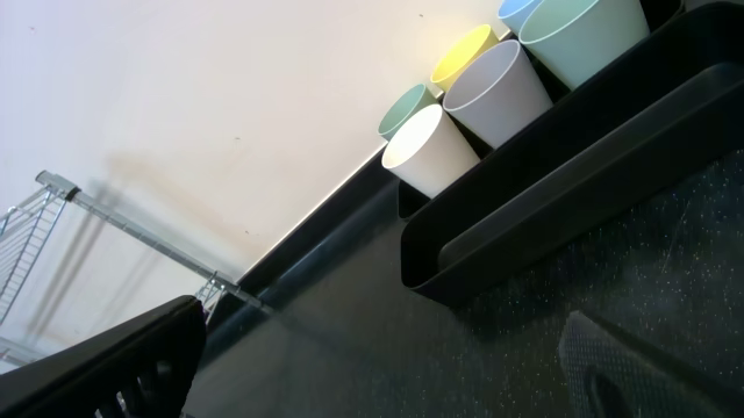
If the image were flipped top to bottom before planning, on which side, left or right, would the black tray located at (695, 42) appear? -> Right
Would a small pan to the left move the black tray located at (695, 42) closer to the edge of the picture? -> Yes
